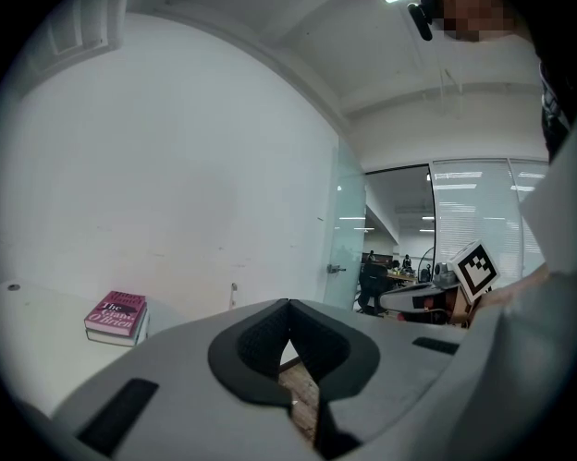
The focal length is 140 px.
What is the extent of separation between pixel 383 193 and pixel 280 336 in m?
3.799

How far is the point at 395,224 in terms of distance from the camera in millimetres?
4388

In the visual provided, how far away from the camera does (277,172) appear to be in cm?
89.2

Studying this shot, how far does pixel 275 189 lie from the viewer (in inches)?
34.61

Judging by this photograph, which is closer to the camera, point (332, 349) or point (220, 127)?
point (332, 349)

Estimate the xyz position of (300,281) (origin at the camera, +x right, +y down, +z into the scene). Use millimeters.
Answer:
(98, 402, 1061)

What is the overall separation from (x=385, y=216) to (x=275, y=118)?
13.351 feet

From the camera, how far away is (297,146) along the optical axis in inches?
39.73

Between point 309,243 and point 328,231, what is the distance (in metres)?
0.304

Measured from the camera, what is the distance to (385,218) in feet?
11.993

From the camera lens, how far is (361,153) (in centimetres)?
197.5

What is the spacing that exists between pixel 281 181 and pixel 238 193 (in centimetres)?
32.7

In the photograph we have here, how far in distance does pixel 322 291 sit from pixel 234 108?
154.7 cm

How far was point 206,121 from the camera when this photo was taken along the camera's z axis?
0.567 meters

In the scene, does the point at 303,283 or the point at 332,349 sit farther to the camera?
the point at 303,283

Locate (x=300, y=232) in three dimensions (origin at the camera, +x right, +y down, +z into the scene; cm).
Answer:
(9.4, 1.4, 105.0)

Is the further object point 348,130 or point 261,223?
point 348,130

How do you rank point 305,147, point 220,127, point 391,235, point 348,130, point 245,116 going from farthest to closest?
point 391,235, point 348,130, point 305,147, point 245,116, point 220,127

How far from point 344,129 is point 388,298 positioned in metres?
2.803

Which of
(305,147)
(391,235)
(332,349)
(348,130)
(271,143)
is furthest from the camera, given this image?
(391,235)

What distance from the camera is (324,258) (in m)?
1.268

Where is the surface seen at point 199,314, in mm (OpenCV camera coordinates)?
(-451, 424, 573)

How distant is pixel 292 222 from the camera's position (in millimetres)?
991
